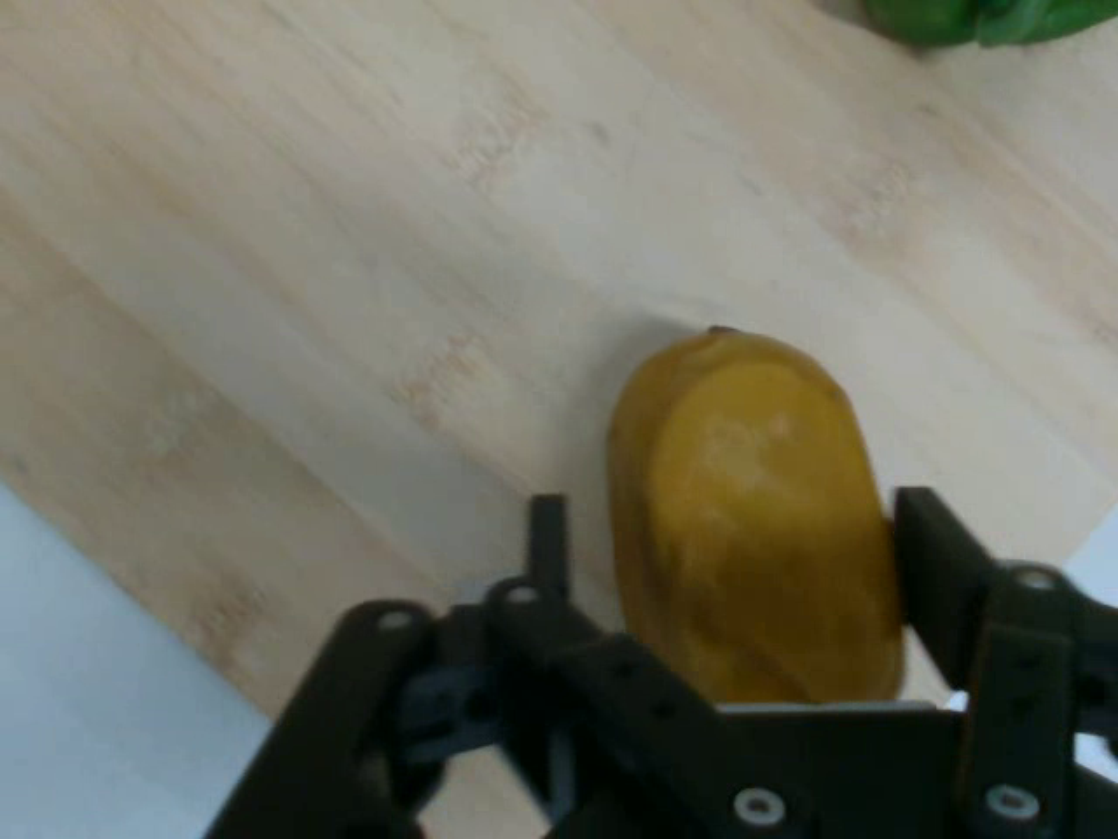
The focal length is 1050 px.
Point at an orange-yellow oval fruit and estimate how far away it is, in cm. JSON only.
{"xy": [750, 507], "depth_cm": 18.5}
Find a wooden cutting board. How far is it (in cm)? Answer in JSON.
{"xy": [350, 263], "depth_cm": 23.0}
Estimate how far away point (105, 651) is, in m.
0.218
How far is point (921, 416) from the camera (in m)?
0.237
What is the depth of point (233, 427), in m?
0.225
